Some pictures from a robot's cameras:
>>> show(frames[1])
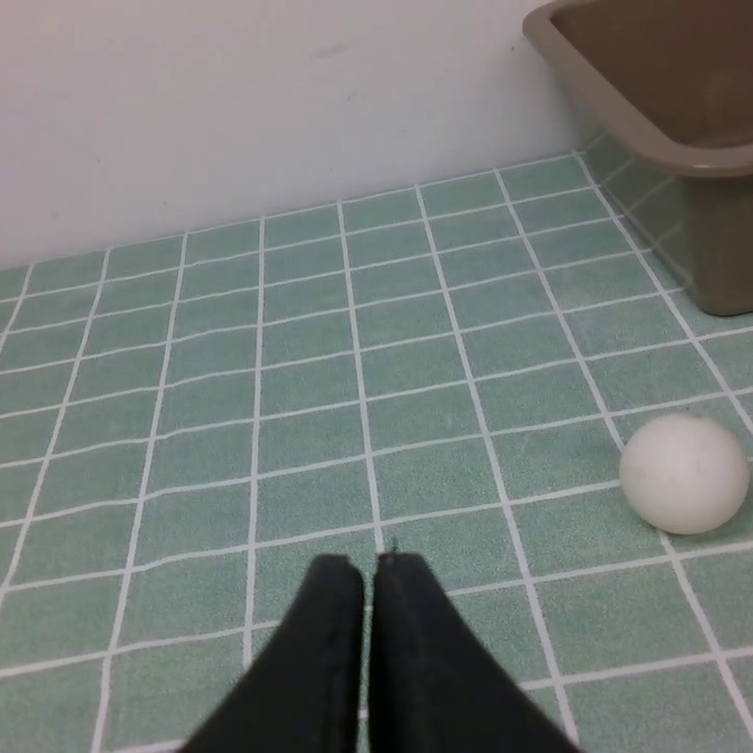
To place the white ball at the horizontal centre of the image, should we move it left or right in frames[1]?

Left

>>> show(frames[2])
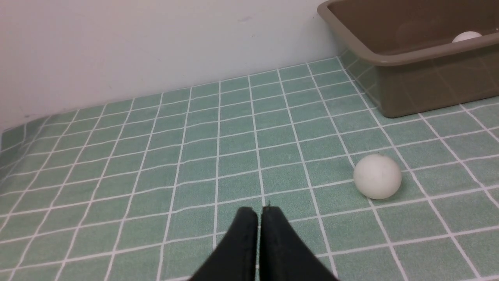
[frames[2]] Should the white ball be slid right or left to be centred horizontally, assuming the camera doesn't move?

Left

